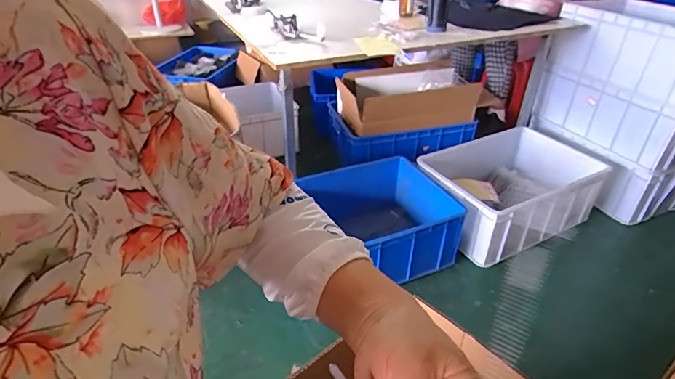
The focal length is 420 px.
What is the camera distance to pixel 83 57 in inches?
7.36

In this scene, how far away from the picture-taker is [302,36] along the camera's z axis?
4.397 ft

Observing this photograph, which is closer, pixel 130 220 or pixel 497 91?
pixel 130 220

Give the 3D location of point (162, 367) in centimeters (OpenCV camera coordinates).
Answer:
(-7.6, 7.7, 18.1)

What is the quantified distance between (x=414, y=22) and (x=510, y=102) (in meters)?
0.67

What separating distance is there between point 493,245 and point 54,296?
4.582ft

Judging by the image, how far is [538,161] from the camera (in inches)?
66.37

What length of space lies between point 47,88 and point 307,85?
226.2 cm

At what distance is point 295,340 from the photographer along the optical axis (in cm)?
121.8

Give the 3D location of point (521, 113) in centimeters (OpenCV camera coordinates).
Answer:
(82.1, -34.0, 187.4)

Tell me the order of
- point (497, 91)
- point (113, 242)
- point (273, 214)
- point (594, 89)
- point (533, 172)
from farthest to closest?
point (497, 91)
point (533, 172)
point (594, 89)
point (273, 214)
point (113, 242)

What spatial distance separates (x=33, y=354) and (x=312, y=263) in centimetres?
18.3

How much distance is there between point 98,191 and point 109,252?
2.8 cm

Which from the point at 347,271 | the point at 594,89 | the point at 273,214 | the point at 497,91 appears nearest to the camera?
the point at 347,271

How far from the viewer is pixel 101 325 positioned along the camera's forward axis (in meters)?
0.17

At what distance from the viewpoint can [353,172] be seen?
173.6 cm

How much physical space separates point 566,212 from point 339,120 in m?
0.99

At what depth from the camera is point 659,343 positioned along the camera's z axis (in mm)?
1315

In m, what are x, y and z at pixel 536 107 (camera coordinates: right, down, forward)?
(0.856, -0.355, 1.804)

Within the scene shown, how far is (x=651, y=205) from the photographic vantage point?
4.971 feet

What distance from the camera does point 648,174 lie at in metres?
1.44

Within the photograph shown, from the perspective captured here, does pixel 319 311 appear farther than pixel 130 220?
Yes

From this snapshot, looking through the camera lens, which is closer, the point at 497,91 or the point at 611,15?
the point at 611,15
